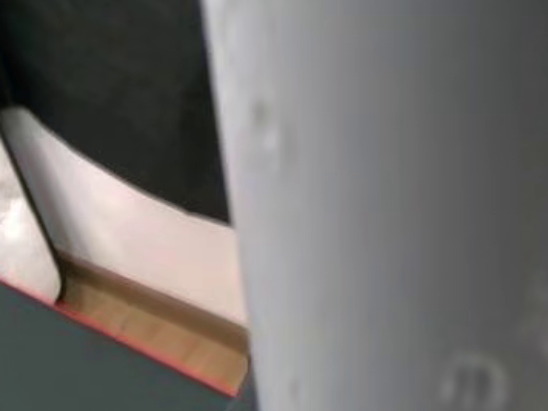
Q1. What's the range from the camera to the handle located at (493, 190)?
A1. Around 5.9cm

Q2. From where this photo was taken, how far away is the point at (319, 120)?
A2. Around 6.8cm

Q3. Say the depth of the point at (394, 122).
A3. Around 6.0cm

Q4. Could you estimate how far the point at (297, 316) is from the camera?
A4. Around 7.6cm

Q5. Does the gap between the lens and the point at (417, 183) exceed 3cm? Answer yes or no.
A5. Yes

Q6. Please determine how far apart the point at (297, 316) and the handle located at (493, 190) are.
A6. Around 2.9cm

